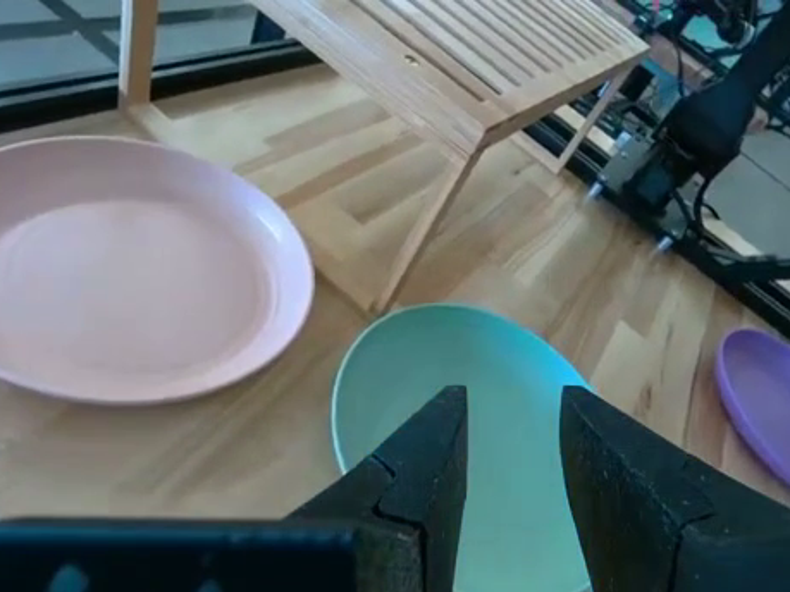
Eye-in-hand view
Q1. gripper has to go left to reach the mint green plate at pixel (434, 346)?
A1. yes

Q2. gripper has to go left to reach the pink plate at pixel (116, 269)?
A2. yes

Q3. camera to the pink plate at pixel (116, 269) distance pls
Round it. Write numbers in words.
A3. thirty-three centimetres

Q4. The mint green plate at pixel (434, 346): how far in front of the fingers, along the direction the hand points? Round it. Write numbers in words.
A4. twenty-six centimetres

